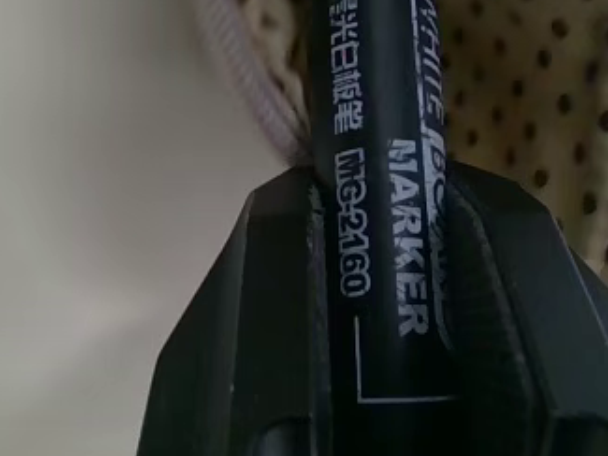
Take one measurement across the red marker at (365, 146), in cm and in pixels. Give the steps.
Actual size ~ 1.7 cm
Edges: (313, 150), (444, 142)
Apparent size = sqrt((444 - 313)**2 + (150 - 142)**2) = 131 px
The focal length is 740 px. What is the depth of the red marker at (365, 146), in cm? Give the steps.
Distance from the camera = focal length * actual size / apparent size = 740 * 1.7 / 131 = 9.6 cm
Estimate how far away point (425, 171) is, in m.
0.090
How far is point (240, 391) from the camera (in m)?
0.060
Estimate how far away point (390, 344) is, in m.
0.081
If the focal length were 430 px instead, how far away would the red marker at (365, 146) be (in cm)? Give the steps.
Distance from the camera = focal length * actual size / apparent size = 430 * 1.7 / 131 = 5.6 cm
